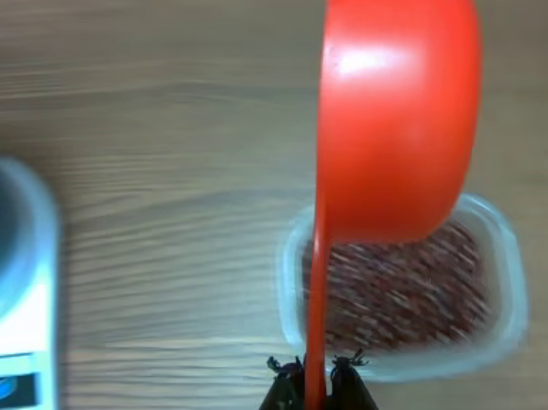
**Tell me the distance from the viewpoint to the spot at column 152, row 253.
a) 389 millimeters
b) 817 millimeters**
a

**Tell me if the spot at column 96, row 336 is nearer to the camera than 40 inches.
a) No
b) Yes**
b

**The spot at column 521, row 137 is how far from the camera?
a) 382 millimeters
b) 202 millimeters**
a

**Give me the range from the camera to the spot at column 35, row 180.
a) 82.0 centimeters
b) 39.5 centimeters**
b

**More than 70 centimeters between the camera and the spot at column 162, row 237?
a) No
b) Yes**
a

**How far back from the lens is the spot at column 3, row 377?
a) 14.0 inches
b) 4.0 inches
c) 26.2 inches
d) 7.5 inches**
a

